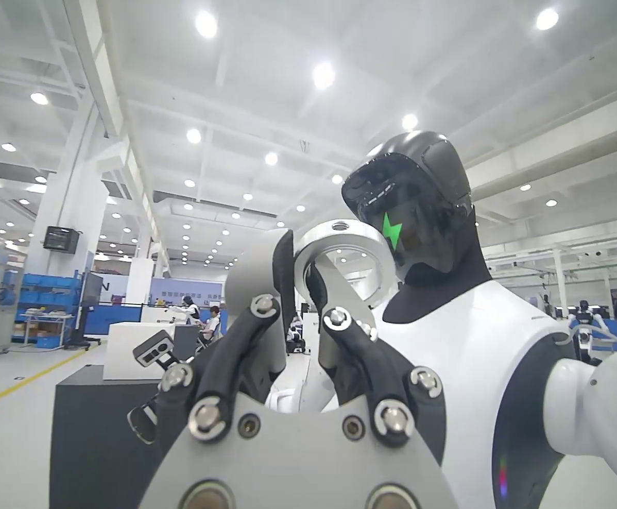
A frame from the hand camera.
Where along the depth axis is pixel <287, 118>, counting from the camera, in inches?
Roughly 192.6 inches.

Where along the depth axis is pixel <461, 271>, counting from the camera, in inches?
Roughly 14.4 inches.

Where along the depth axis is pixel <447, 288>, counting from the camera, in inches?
Roughly 14.3 inches.

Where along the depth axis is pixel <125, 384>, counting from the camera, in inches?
Roughly 38.3 inches.

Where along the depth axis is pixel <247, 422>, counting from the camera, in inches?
Roughly 2.4 inches.

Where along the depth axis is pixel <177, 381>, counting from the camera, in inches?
Roughly 2.7 inches.

